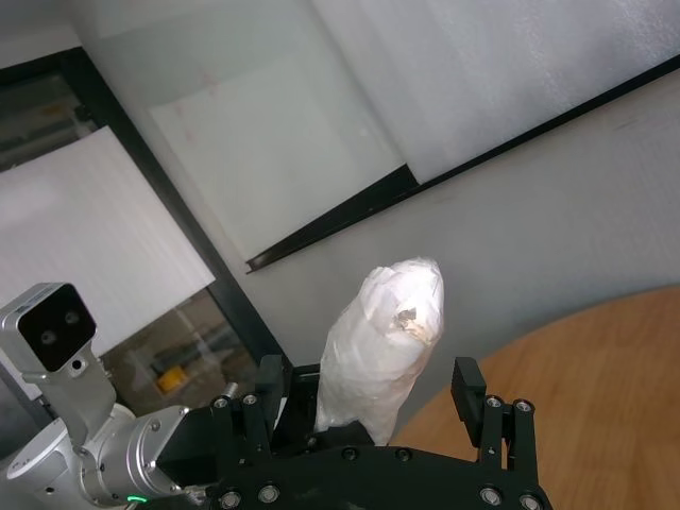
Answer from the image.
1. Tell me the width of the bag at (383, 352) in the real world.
4.4 centimetres.
